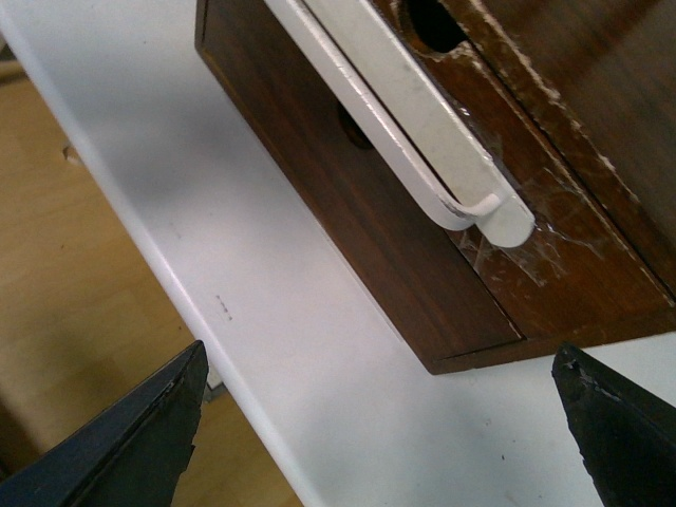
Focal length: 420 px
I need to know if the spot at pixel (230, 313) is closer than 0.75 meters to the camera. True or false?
true

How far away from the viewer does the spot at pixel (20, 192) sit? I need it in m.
1.006 meters

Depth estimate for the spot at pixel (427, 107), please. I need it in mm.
201 millimeters

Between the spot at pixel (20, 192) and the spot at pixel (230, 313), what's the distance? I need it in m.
1.007 meters

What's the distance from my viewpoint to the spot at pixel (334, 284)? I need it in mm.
337 millimeters

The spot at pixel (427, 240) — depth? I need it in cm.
25.7 centimeters

